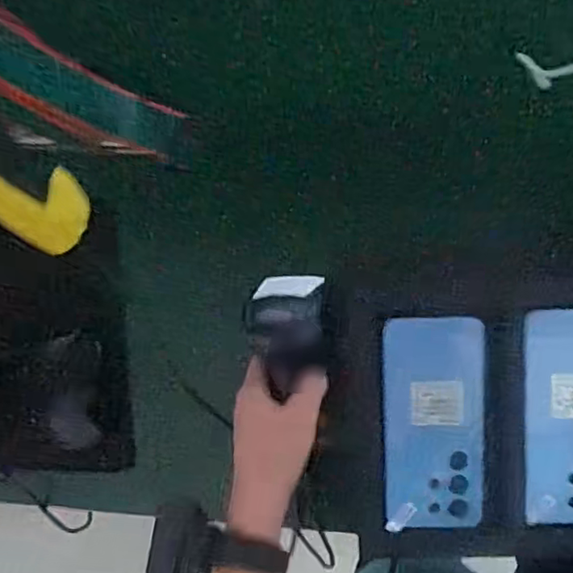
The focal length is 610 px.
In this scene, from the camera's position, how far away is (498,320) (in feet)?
1.487

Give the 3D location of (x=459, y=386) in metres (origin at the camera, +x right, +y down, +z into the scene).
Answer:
(0.137, 0.079, 0.456)

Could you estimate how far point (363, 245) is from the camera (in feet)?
1.584

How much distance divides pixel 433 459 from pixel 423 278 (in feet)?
0.473

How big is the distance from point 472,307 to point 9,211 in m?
0.310

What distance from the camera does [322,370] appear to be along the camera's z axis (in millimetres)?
469

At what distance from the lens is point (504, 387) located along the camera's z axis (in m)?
0.449

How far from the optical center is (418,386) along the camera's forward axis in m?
0.463

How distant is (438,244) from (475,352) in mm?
88

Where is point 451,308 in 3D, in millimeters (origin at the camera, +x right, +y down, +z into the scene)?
(130, 19, 465)

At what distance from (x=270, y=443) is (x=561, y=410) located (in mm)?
227

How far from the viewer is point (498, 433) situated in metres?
0.448

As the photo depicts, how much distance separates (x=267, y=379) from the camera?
1.543 ft

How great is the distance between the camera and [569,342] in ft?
1.446

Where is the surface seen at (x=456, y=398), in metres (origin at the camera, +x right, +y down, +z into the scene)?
(0.135, 0.088, 0.457)

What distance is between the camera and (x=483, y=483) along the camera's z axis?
0.445 m
